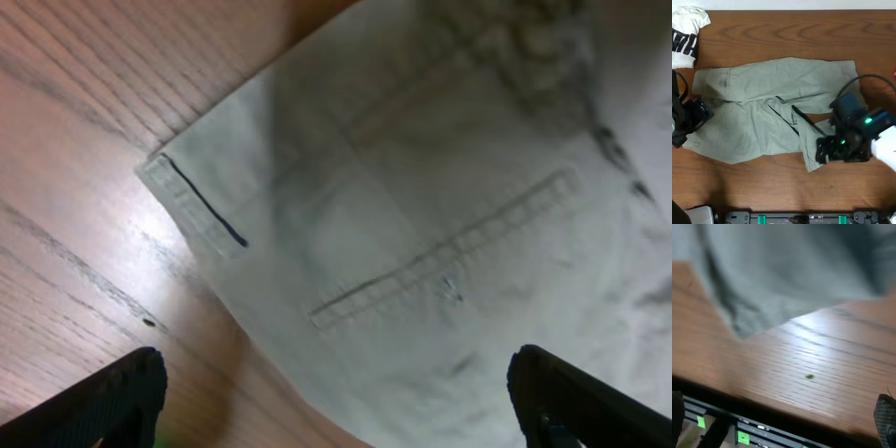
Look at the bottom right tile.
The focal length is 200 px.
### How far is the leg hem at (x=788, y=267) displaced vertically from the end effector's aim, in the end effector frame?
up by 2 in

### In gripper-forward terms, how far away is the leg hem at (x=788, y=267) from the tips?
4 in

